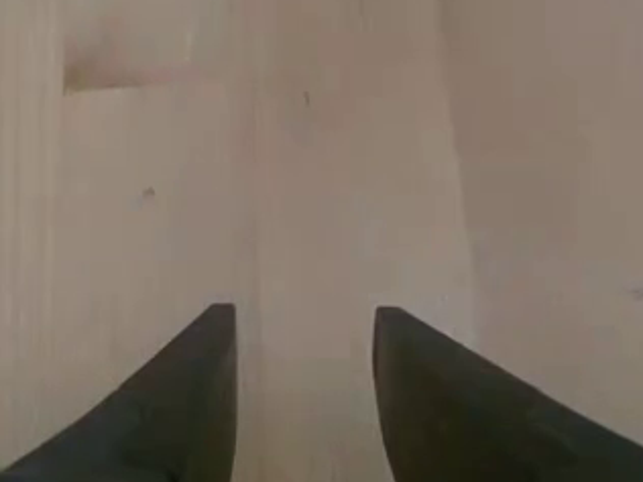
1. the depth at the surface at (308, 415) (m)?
0.138 m.
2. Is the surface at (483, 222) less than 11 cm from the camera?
No.
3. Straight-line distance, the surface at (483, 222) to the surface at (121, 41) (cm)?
9.9 cm.
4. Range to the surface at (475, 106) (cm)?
15.9 cm.
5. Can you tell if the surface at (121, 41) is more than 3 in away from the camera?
Yes.
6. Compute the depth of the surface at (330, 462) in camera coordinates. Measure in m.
0.135 m.
